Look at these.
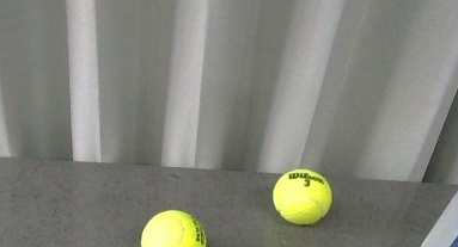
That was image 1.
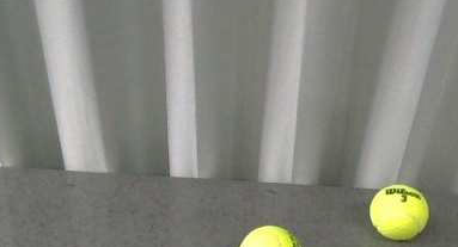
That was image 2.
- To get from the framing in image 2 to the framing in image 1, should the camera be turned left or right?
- right
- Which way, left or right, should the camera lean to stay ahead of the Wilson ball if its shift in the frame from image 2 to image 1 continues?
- left
